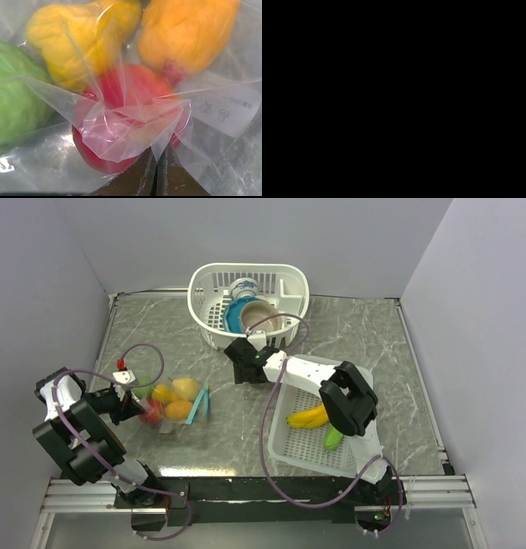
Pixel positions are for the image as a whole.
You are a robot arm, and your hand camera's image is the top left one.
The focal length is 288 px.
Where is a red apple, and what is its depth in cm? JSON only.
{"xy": [127, 107], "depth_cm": 17.6}
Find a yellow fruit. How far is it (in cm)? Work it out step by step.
Location: (83, 37)
Edges: (46, 62), (120, 0)
Apparent size = sqrt((120 - 46)^2 + (62 - 0)^2) = 97 px
Real size: about 6.8 cm
Depth = focal length * real size / apparent size = 288 * 6.8 / 97 = 20.2 cm
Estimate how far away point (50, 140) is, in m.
0.225
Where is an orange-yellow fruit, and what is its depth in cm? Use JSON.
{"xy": [189, 18], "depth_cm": 19.3}
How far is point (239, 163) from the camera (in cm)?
25.0
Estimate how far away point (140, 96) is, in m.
0.182
